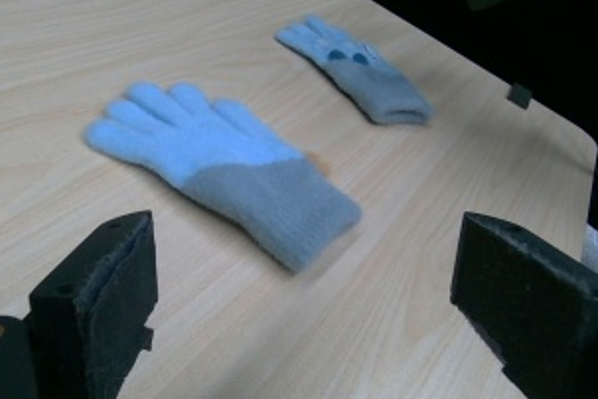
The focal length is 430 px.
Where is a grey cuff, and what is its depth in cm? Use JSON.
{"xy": [275, 196], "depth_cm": 19.4}
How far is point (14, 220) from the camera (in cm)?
16.5
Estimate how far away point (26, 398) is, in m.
0.051
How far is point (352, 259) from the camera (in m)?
0.206
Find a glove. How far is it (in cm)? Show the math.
Pixel: (200, 141)
Edge pixels: (122, 99), (341, 232)
Apparent size = sqrt((341 - 122)**2 + (232 - 99)**2) = 256 px
True size ~ 13.1 cm
Depth = focal length * true size / apparent size = 430 * 13.1 / 256 = 22.0 cm
